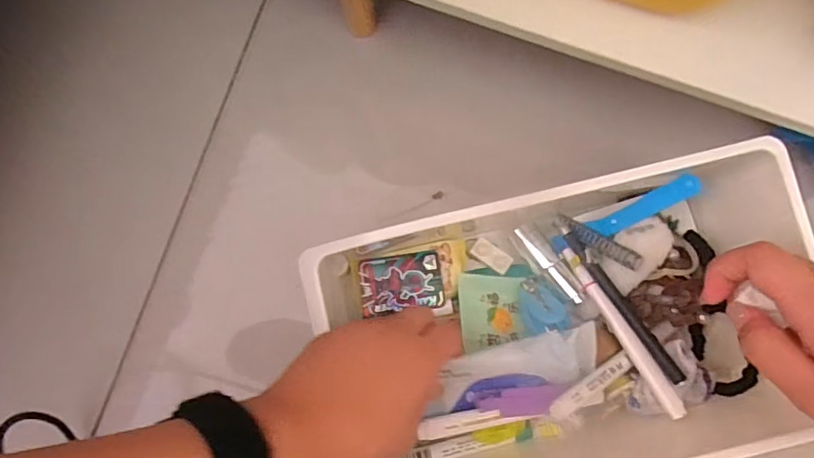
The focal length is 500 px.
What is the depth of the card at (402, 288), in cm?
36.1
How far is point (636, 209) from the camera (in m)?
0.34
